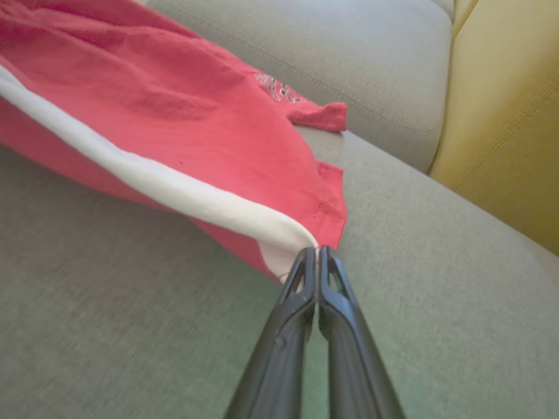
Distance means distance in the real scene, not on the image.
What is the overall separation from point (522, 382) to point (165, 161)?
0.854 feet

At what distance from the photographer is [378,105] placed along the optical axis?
44.7cm

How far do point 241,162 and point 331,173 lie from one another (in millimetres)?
60

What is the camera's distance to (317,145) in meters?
0.257

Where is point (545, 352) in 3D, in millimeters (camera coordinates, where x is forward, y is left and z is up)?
(174, -192, -103)

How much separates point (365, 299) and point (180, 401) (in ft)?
0.353

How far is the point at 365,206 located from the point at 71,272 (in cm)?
18.5

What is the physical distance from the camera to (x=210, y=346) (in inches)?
5.23

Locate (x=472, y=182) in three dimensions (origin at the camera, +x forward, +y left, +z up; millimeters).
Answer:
(399, -286, 42)

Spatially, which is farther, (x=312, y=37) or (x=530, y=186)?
(x=312, y=37)

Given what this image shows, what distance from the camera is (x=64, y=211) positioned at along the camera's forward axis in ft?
0.526

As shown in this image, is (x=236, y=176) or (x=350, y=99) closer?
(x=236, y=176)

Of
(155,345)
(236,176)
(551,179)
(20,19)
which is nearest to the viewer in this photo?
(155,345)

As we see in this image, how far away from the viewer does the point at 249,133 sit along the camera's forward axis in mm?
202

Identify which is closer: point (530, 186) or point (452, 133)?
point (530, 186)

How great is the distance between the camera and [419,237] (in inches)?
8.50

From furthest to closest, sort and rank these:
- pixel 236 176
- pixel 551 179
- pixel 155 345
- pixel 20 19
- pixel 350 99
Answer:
pixel 350 99, pixel 551 179, pixel 20 19, pixel 236 176, pixel 155 345

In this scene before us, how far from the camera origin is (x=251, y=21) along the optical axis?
0.478 metres

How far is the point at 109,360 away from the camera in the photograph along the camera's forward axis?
0.401ft

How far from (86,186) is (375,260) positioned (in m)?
0.178

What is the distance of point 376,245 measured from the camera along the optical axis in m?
0.196

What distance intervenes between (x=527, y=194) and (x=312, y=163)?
0.368 meters

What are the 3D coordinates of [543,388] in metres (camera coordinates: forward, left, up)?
(0.155, -0.172, -0.117)
